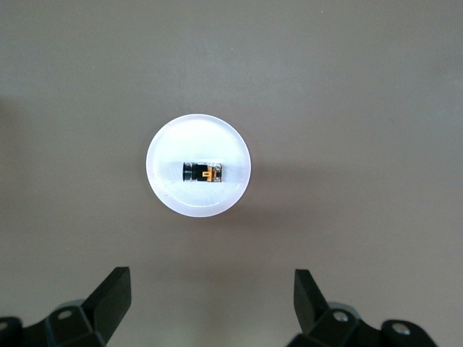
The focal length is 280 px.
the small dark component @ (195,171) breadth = 3.1cm
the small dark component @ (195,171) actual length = 6.6cm
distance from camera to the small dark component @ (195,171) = 48.2cm
